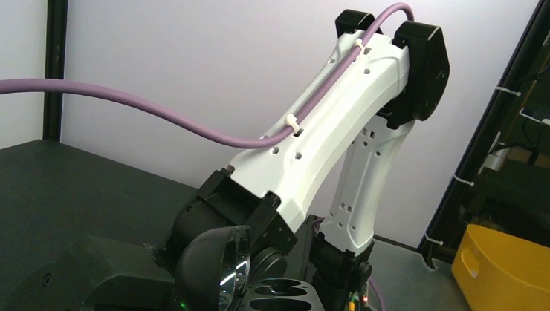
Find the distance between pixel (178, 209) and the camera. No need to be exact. Approximately 683 mm.
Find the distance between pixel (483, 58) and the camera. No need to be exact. Approximately 650 mm.
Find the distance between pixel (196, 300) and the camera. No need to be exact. Approximately 73 mm.
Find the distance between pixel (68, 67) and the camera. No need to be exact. Approximately 811 mm.
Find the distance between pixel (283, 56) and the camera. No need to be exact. Approximately 713 mm.
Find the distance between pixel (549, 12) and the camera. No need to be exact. Approximately 599 mm.
